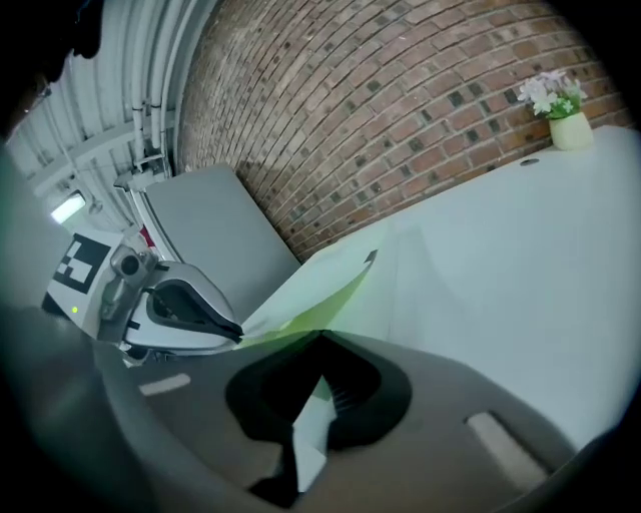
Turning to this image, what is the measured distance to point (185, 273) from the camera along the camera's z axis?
0.120 meters

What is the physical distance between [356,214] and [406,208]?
202 millimetres

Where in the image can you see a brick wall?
[400, 110]

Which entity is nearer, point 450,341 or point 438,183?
point 450,341

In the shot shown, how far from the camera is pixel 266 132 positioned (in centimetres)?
57.9

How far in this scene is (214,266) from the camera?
1.922 feet

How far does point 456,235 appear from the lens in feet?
0.660

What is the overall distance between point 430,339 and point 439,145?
1.719 feet

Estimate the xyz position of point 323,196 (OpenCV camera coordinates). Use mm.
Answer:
(16, -265, 645)

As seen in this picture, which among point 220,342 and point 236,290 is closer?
point 220,342

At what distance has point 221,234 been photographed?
0.641 meters

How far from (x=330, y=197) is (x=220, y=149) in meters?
0.868

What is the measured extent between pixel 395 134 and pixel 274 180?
59.2 cm

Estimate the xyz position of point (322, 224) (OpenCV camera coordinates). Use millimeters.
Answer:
(13, -156, 739)

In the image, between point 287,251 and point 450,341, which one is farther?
point 287,251

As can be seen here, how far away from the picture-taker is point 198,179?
1.991 ft

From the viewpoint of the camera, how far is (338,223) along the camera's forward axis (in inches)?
27.04

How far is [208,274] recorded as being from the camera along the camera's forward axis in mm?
561
